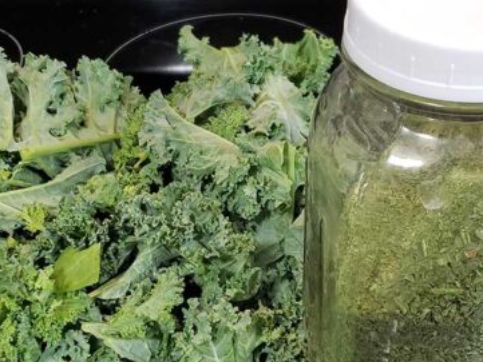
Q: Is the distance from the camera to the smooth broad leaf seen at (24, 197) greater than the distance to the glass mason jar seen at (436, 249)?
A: yes
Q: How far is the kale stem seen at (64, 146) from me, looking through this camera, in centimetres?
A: 60.5 cm
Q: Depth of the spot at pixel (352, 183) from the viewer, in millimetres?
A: 511 mm
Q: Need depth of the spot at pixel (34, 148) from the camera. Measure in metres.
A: 0.597 m
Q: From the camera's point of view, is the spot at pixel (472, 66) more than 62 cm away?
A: no
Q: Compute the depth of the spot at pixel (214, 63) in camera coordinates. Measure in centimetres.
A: 67.4 cm
